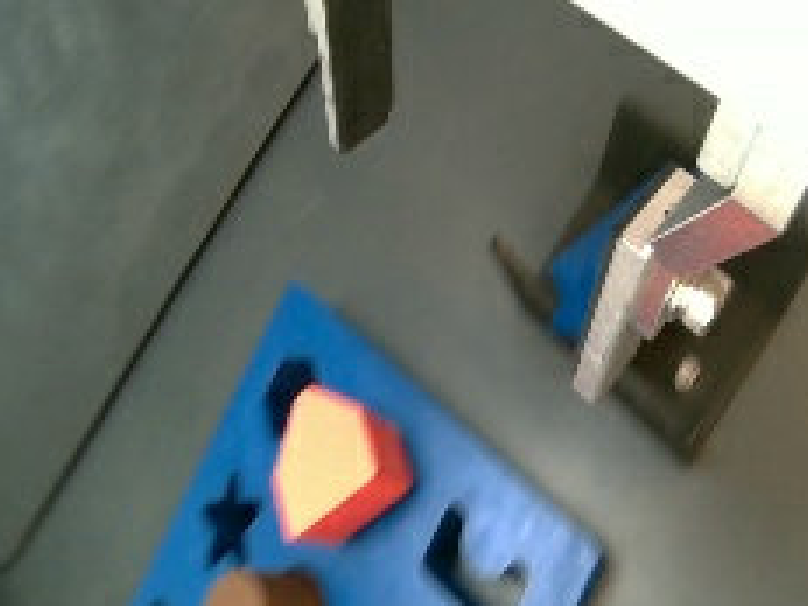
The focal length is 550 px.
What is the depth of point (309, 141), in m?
0.454
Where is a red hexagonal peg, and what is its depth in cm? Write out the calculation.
Pixel: (341, 467)
Endpoints: (278, 464), (407, 464)
Span in the image = 407 - 278 = 129 px
Actual span ≈ 6.5 cm
Distance = focal length * actual span / span in the image = 550 * 6.5 / 129 = 27.7 cm
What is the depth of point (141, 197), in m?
0.446
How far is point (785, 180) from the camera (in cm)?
8.3
